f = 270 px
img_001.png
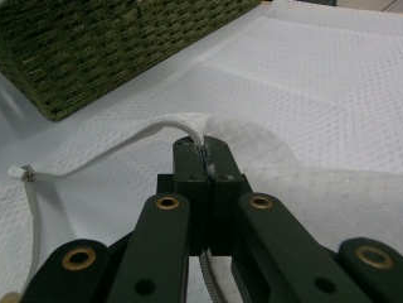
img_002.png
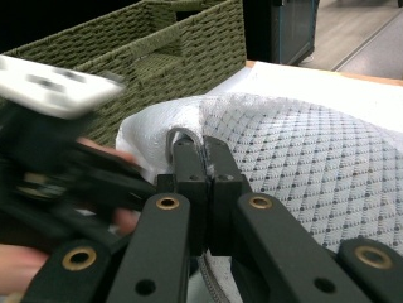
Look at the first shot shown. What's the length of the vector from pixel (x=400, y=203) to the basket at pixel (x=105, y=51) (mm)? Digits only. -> 291
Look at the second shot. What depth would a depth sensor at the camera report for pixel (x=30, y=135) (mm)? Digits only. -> 116
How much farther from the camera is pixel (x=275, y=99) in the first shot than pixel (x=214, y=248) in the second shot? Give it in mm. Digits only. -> 176
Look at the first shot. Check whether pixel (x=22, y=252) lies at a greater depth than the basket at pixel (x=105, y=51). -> No
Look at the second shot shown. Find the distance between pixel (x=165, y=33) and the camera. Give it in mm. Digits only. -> 352
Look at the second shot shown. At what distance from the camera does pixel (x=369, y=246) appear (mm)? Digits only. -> 62
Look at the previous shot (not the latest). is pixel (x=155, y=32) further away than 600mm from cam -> No
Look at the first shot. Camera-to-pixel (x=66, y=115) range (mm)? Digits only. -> 293
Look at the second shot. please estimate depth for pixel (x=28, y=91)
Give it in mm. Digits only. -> 114
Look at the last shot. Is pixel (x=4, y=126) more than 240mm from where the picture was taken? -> No
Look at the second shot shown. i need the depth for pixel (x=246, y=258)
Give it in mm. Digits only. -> 72
